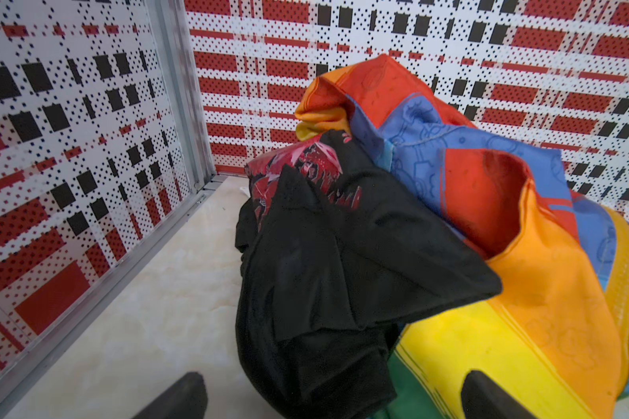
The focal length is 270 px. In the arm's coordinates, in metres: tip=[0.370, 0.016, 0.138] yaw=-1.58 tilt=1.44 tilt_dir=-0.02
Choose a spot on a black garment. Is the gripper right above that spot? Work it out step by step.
Black garment: pixel (355, 263)
Where the gripper would land: below the picture
Offset right in the picture ≈ 0.018 m
Offset up in the picture ≈ 0.086 m
Picture right, in the arm's axes = (cos(yaw), sin(yaw)) = (cos(-1.58), sin(-1.58)) = (-0.009, -1.000)
Picture up, in the arm's axes = (-sin(yaw), cos(yaw)) = (1.000, -0.009)
Move = offset right × picture right + offset up × picture up = 0.018 × (-0.009, -1.000) + 0.086 × (1.000, -0.009) = (0.086, -0.019) m
Target = tip + move = (0.370, 0.016) + (0.086, -0.019) = (0.456, -0.003) m
Length of the move = √(0.086² + (-0.019)²) = 0.088 m
Lined up (within 0.02 m)? 0.088 ≥ 0.02, so no
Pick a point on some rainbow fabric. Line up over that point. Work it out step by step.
Rainbow fabric: pixel (590, 330)
Where the gripper would land: below the picture
Offset right in the picture ≈ 0.136 m
Offset up in the picture ≈ 0.037 m
Picture right, in the arm's axes = (cos(yaw), sin(yaw)) = (cos(-1.58), sin(-1.58)) = (-0.009, -1.000)
Picture up, in the arm's axes = (-sin(yaw), cos(yaw)) = (1.000, -0.009)
Move = offset right × picture right + offset up × picture up = 0.136 × (-0.009, -1.000) + 0.037 × (1.000, -0.009) = (0.036, -0.136) m
Target = tip + move = (0.370, 0.016) + (0.036, -0.136) = (0.406, -0.120) m
Length of the move = √(0.036² + (-0.136)²) = 0.141 m
Lined up before the move (within 0.02 m)? 0.141 ≥ 0.02, so no
